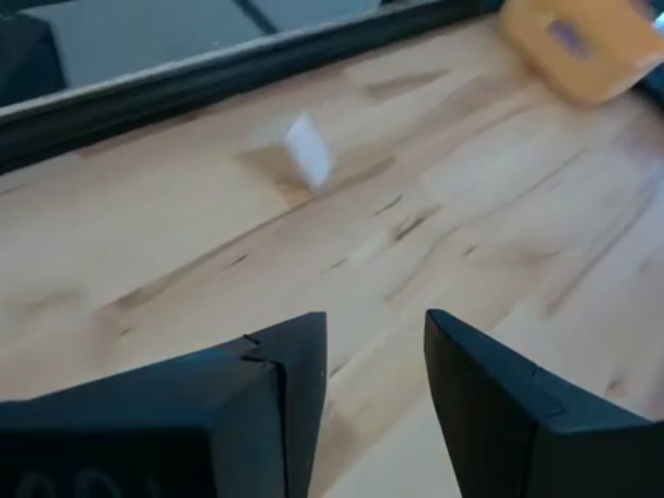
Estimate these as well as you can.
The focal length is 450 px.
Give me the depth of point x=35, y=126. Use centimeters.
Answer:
It's roughly 24.0 cm from the lens.
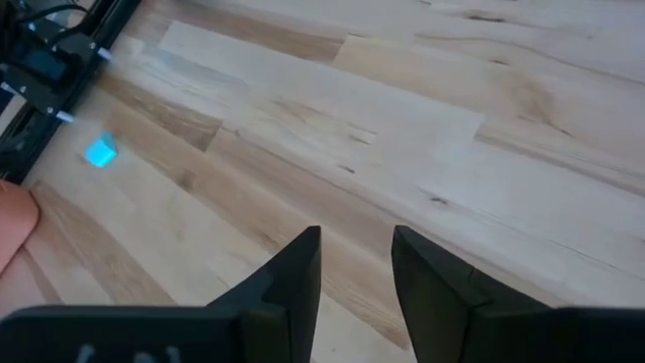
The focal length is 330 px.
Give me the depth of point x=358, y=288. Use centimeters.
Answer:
It's roughly 24.3 cm from the lens.
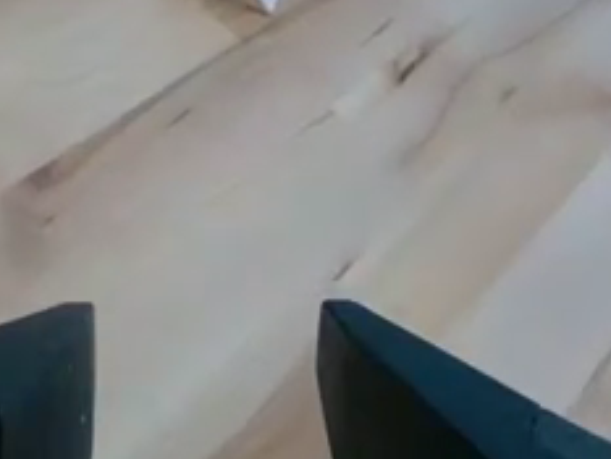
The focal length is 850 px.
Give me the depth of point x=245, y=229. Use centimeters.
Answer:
It's roughly 29.3 cm from the lens.
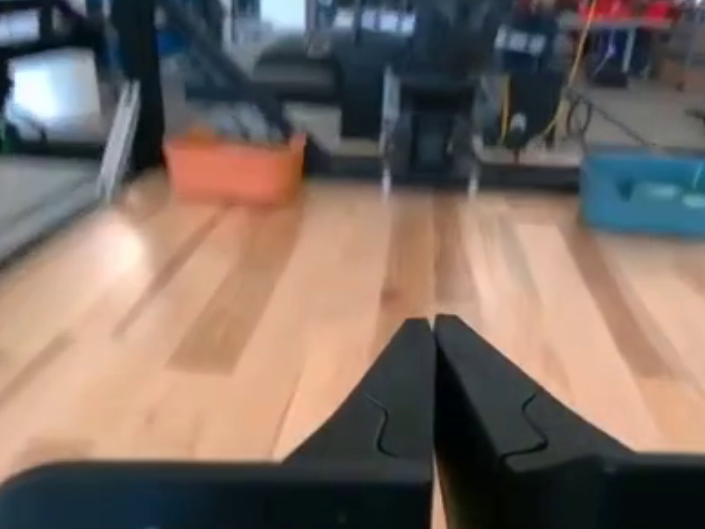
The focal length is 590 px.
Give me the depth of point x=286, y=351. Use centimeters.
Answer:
It's roughly 41.4 cm from the lens.
